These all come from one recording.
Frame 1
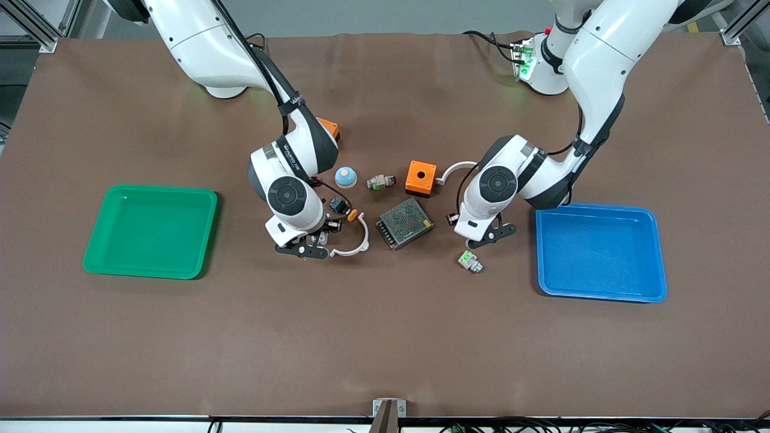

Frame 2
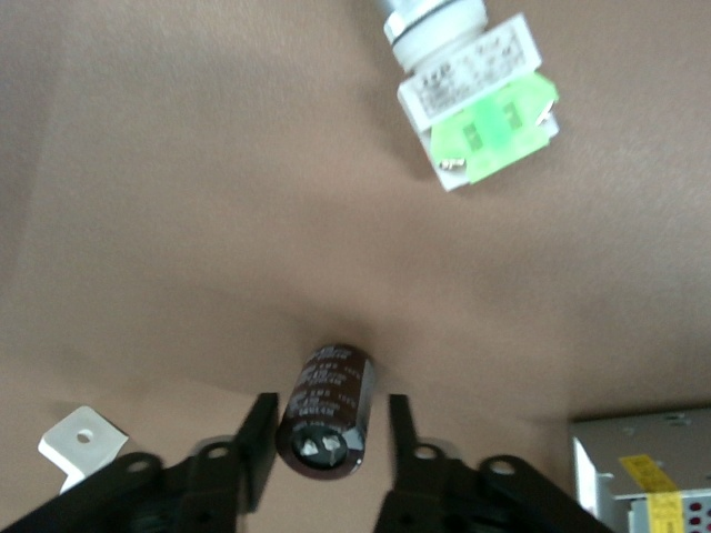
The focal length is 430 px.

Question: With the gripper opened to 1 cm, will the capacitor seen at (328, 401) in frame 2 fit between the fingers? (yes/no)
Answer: no

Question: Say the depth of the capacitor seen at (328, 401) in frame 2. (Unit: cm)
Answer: The depth is 13.8 cm.

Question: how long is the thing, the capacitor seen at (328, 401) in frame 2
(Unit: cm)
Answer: My estimate is 4.9 cm.

